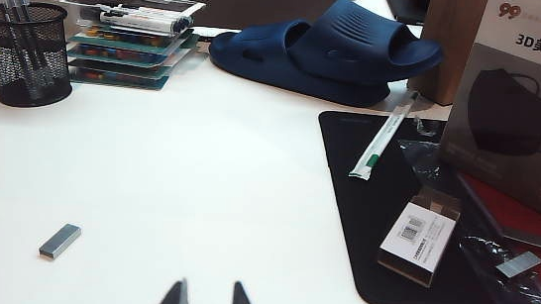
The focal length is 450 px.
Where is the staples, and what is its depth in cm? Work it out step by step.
Position in the image: (59, 241)
Opposite edges: (43, 256), (78, 226)
Size in pixels = √((78 − 43)² + (256 − 226)²) = 46 px
Real size ≈ 3.2 cm
Distance = focal length × real size / size in pixels = 450 × 3.2 / 46 = 31.3 cm
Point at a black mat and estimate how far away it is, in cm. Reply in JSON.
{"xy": [362, 206], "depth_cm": 38.7}
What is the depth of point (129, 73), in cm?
59.1
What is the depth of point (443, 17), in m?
0.585
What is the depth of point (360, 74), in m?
0.553
